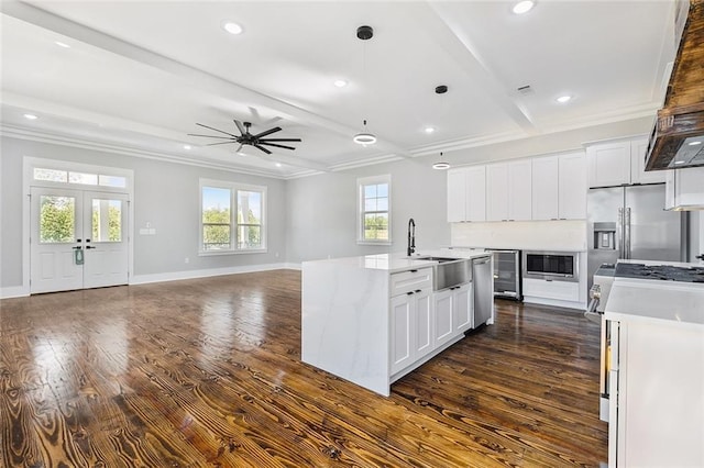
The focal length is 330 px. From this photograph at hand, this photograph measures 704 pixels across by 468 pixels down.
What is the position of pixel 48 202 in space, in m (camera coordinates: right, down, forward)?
(-5.49, -0.57, 5.97)

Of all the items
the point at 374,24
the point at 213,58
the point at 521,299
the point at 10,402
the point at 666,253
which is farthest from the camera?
the point at 521,299

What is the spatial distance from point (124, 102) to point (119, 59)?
65.2 inches

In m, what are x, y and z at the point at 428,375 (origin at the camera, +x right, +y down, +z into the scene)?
(0.61, 1.13, 2.63)

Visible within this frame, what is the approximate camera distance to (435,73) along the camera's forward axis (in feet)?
12.1

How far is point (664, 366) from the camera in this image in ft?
3.51

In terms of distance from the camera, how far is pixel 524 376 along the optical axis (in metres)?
2.62

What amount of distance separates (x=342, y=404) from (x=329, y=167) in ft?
23.2

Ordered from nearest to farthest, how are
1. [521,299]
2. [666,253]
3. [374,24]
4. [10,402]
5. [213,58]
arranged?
[10,402]
[374,24]
[213,58]
[666,253]
[521,299]

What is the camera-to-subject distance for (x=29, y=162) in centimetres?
578

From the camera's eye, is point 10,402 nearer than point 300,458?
No

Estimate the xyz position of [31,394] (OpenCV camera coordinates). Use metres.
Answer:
(-2.24, 1.12, 2.29)

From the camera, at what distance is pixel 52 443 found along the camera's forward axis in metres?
1.78

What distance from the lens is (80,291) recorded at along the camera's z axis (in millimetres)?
6191

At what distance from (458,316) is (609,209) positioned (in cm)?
290

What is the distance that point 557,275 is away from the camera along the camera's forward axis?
4.96 meters

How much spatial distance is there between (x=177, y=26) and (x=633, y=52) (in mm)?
4330

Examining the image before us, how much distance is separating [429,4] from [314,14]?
3.05 ft

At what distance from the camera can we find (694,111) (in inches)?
46.2

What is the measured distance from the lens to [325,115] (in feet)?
16.7

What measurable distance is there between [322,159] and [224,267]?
3.79 m

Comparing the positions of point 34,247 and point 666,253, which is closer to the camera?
point 666,253

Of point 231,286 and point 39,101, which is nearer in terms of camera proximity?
point 39,101
